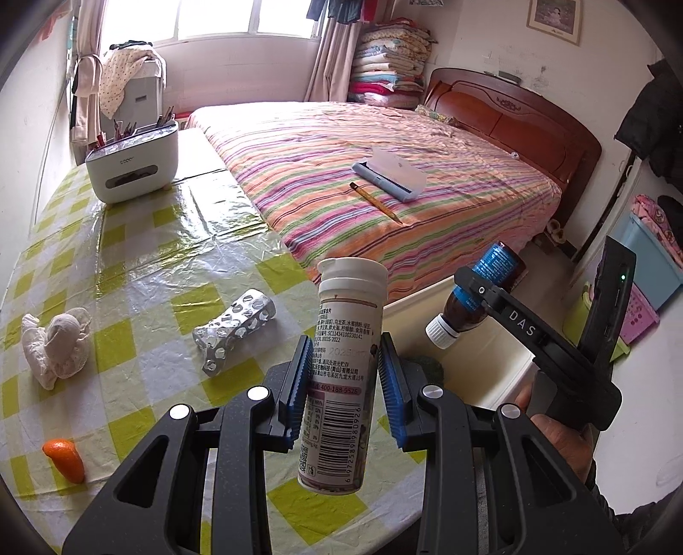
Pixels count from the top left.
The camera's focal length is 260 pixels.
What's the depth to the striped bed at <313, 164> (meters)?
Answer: 0.555 meters from the camera.
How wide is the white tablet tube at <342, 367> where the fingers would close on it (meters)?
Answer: 0.026 meters wide.
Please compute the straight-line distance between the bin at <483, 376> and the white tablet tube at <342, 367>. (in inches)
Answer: Looks like 14.5 inches.
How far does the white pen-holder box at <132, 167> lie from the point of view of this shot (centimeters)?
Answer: I'd say 32.5 centimeters.
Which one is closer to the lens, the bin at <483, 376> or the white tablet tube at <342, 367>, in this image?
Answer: the white tablet tube
